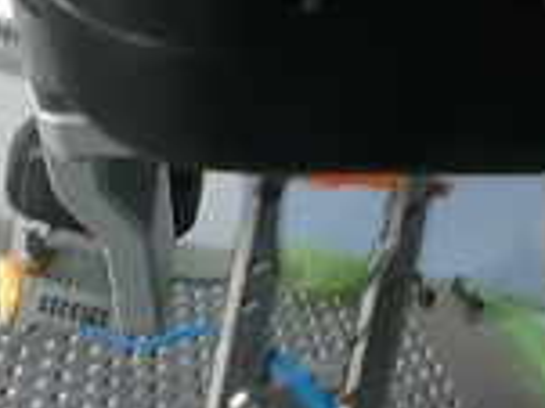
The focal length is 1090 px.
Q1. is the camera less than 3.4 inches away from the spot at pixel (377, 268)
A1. no

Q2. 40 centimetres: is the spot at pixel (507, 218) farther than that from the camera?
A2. yes

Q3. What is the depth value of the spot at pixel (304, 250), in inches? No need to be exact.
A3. approx. 26 inches

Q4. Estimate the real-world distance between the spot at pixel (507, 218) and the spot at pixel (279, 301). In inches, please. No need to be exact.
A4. approx. 11 inches

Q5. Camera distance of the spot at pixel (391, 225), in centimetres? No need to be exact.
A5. approx. 19 centimetres

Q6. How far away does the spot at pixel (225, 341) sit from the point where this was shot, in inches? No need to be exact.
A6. approx. 7 inches

